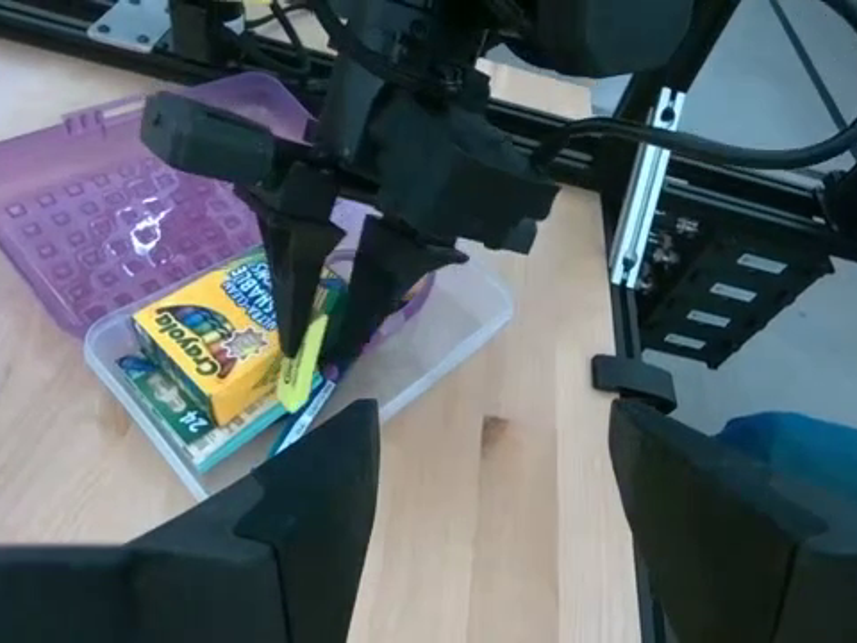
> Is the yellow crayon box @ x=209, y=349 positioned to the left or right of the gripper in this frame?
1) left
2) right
1
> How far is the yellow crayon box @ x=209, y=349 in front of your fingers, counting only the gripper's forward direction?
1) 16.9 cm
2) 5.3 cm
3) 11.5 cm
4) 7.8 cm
1
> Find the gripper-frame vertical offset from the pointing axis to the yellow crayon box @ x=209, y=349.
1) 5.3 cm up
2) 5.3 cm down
2
